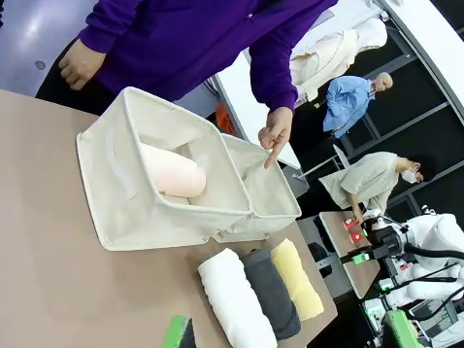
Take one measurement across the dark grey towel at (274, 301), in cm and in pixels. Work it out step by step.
True size ≈ 20.1 cm
Edge pixels: (252, 252), (291, 336)
Size in pixels = √((291 − 252)² + (336 − 252)²) = 93 px
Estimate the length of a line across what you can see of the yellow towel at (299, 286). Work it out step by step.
True size ≈ 21.0 cm
Edge pixels: (279, 244), (313, 316)
Size in pixels = √((313 − 279)² + (316 − 244)²) = 80 px
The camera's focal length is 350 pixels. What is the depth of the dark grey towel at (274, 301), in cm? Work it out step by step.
Depth = focal length × true size / size in pixels = 350 × 20.1 / 93 = 75.6 cm
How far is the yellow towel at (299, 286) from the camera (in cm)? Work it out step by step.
Depth = focal length × true size / size in pixels = 350 × 21.0 / 80 = 91.9 cm
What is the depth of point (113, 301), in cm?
45.4
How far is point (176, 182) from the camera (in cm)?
63.0
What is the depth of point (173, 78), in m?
0.691
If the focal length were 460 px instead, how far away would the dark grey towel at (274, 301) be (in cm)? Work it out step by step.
Depth = focal length × true size / size in pixels = 460 × 20.1 / 93 = 99.4 cm
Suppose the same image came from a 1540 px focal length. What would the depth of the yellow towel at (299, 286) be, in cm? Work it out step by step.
Depth = focal length × true size / size in pixels = 1540 × 21.0 / 80 = 404.2 cm
